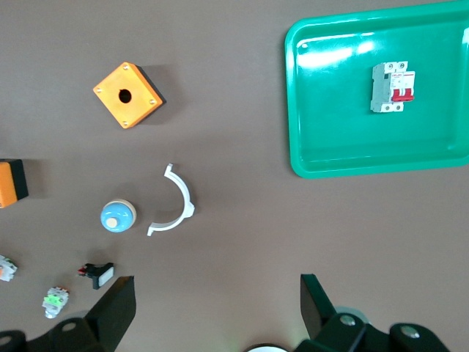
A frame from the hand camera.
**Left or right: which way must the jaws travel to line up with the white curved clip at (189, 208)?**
left

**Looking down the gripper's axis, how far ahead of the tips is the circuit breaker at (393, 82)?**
28.7 cm

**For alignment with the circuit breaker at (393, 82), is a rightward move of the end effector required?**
yes

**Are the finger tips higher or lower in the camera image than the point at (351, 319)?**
higher

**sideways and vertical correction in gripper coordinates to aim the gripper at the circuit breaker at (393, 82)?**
right by 25.4 cm, up by 17.3 cm

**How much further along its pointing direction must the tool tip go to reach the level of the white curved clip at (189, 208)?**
38.1 cm

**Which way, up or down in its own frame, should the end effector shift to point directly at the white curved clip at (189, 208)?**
down

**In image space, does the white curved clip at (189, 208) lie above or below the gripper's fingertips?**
above

